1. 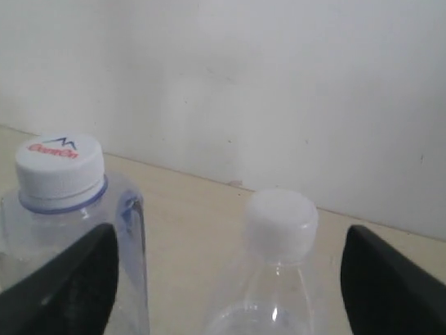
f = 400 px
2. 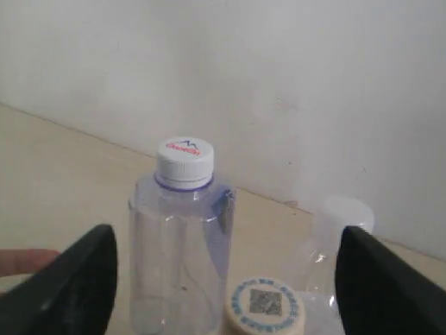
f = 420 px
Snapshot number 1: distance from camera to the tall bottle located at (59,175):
15cm
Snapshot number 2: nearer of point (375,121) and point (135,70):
point (375,121)
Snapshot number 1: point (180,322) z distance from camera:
36cm
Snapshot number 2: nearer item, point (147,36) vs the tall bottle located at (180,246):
the tall bottle located at (180,246)
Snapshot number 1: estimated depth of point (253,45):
44cm
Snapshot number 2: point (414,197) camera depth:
51cm
